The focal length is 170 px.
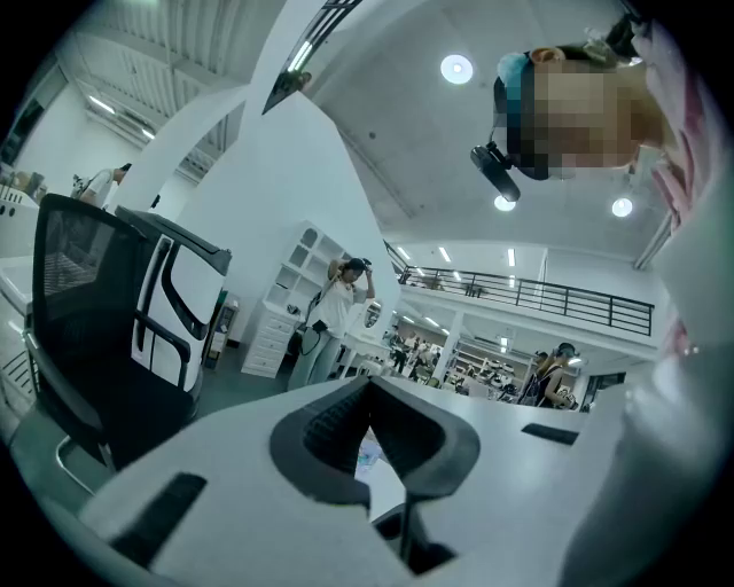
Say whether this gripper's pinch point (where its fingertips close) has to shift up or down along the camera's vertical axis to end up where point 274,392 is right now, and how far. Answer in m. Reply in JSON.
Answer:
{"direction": "down", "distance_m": 0.955}

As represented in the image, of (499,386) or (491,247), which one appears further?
(491,247)

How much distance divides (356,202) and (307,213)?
2.931ft

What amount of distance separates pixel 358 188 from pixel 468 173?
3898mm

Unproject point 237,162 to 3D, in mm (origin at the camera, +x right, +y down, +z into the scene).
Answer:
(-1512, -1530, 1465)

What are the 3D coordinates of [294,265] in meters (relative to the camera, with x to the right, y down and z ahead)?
(-0.883, -0.321, 2.012)

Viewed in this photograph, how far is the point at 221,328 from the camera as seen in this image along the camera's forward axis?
1222mm

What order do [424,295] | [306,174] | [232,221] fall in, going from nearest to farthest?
[232,221], [306,174], [424,295]

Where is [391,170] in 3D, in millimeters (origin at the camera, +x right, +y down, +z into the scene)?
(900, -4322, 5368)

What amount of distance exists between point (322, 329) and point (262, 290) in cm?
107.9

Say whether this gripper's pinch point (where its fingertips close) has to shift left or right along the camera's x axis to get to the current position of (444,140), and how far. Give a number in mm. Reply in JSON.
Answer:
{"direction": "right", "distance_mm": 2126}

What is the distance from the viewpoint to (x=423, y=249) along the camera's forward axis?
7022mm

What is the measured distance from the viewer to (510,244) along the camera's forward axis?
4303 mm

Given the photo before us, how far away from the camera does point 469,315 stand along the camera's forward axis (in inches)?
167.88

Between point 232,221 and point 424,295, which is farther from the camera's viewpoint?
point 424,295

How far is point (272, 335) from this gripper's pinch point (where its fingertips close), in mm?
1849

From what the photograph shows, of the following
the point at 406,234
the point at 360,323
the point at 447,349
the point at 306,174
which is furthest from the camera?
the point at 406,234

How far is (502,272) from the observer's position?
5874mm

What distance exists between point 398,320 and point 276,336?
607.0 cm

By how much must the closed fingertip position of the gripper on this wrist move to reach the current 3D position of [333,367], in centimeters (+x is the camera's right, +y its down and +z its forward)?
(-51.4, 110.9, 237.8)

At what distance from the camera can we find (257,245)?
72.59 inches

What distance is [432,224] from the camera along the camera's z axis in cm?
611.2

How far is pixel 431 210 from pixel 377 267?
14.945 feet

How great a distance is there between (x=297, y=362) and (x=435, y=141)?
598.9cm

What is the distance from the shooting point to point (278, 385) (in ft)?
5.243

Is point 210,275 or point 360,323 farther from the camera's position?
point 360,323

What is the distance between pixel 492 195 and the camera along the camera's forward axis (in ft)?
13.731
